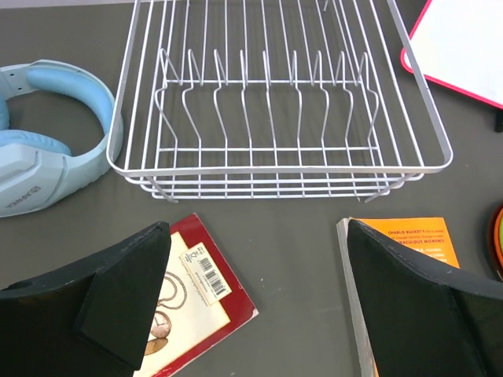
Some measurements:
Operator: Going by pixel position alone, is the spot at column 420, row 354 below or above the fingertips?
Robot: below
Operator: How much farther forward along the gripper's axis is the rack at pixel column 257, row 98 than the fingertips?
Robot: 29.5 centimetres
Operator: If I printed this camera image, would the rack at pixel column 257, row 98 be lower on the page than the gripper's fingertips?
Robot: no
